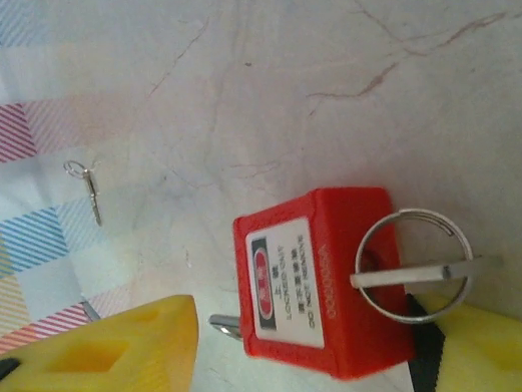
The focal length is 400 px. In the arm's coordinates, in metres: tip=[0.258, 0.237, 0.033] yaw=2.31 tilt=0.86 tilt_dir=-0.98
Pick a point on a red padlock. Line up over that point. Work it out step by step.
Red padlock: pixel (325, 284)
Going straight down, the gripper lands at: (300, 315)
Error right in the picture ≈ 0.010 m
Error up in the picture ≈ 0.015 m
Picture right, in the arm's axes = (cos(yaw), sin(yaw)) = (cos(2.31), sin(2.31)) = (-0.674, 0.739)
Picture up, in the arm's axes = (-sin(yaw), cos(yaw)) = (-0.739, -0.674)
Move = error right × picture right + error up × picture up = 0.010 × (-0.674, 0.739) + 0.015 × (-0.739, -0.674) = (-0.018, -0.003) m
Goal = tip + move = (0.258, 0.237) + (-0.018, -0.003) = (0.240, 0.234) m
Length of the move = √((-0.018)² + (-0.003)²) = 0.018 m
Lined up before the move (within 0.02 m)? 0.018 < 0.02, so yes
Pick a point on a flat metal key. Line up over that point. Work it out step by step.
Flat metal key: pixel (419, 275)
Going straight down, the gripper lands at: (300, 315)
Error right in the picture ≈ 0.027 m
Error up in the picture ≈ 0.022 m
Picture right, in the arm's axes = (cos(yaw), sin(yaw)) = (cos(2.31), sin(2.31)) = (-0.674, 0.739)
Picture up, in the arm's axes = (-sin(yaw), cos(yaw)) = (-0.739, -0.674)
Move = error right × picture right + error up × picture up = 0.027 × (-0.674, 0.739) + 0.022 × (-0.739, -0.674) = (-0.034, 0.005) m
Goal = tip + move = (0.258, 0.237) + (-0.034, 0.005) = (0.224, 0.242) m
Length of the move = √((-0.034)² + 0.005²) = 0.034 m
Lined up before the move (within 0.02 m)? 0.034 ≥ 0.02, so no
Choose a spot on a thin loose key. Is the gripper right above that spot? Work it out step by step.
Thin loose key: pixel (91, 188)
Going straight down, the gripper lands at: (300, 315)
Error right in the picture ≈ -0.304 m
Error up in the picture ≈ -0.068 m (measured parallel to the ground, though from here the point appears above the landing spot)
Picture right, in the arm's axes = (cos(yaw), sin(yaw)) = (cos(2.31), sin(2.31)) = (-0.674, 0.739)
Picture up, in the arm's axes = (-sin(yaw), cos(yaw)) = (-0.739, -0.674)
Move = error right × picture right + error up × picture up = -0.304 × (-0.674, 0.739) + (-0.068) × (-0.739, -0.674) = (0.255, -0.179) m
Goal = tip + move = (0.258, 0.237) + (0.255, -0.179) = (0.513, 0.058) m
Length of the move = √(0.255² + (-0.179)²) = 0.312 m
Lined up (within 0.02 m)? 0.312 ≥ 0.02, so no
